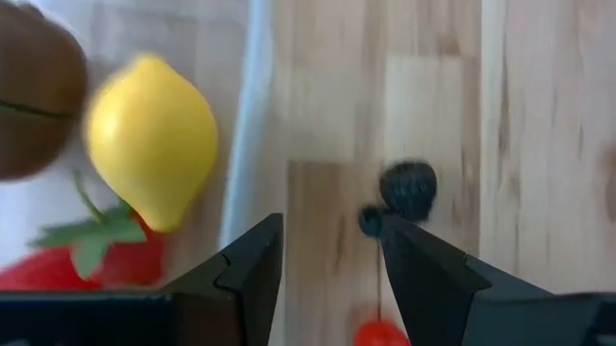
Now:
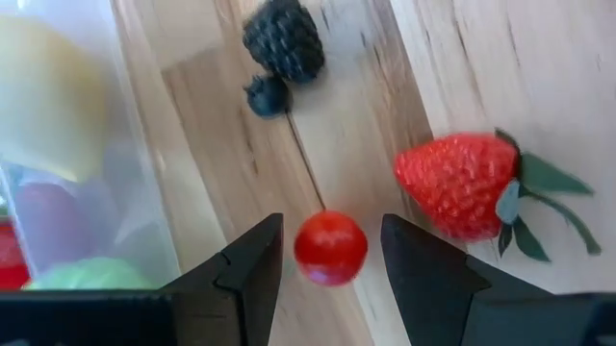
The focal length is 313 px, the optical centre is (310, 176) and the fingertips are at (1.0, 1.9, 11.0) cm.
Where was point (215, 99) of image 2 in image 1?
[325, 201]
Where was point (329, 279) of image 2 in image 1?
out of view
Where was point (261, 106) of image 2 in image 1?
[369, 227]
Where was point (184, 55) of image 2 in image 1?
[314, 157]
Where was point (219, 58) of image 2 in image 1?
[343, 171]
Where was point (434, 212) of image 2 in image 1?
out of view
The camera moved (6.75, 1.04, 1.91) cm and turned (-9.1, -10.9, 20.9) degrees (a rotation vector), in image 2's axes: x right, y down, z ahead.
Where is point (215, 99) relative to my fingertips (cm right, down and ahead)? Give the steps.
Same point in image 1: (325, 201)
Lens distortion: small
Corrected for the turn = (325, 201) rotated by (9.1, 10.9, -20.9) degrees = (384, 134)
Disparity in x = 384 - 215 = 169 px
Pixels from centre = 384 - 310 = 74 px
Depth = (focal length * move right - pixels from centre * move ahead) / disparity = (313 * 6.75 - 74 * 1.91) / 169 = (2112.75 - 141.34) / 169 = 1971.41 / 169 = 11.7 cm
Right of the camera = (x - centre x) * depth / focal length = (215 - 310) * 11.7 / 313 = -3.6 cm
Down from the camera = (y - centre y) * depth / focal length = (99 - 176) * 11.7 / 313 = -2.9 cm
From the fingertips = (right, down, depth) - fingertips = (-3.6, -2.9, 11.7) - (1.0, 1.9, 11.0) = (-4.6, -4.8, 0.7) cm
Between the fingers? no
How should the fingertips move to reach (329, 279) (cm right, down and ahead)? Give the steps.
Same point in image 1: out of view, so can't triangulate
Depth by eye: about 9.9 cm
Right of the camera = (x - centre x) * depth / focal length = (329 - 310) * 9.9 / 313 = 0.6 cm
Down from the camera = (y - centre y) * depth / focal length = (279 - 176) * 9.9 / 313 = 3.3 cm
From the fingertips = (right, down, depth) - fingertips = (0.6, 3.3, 9.9) - (1.0, 1.9, 11.0) = (-0.4, 1.4, -1.1) cm
Between the fingers? yes
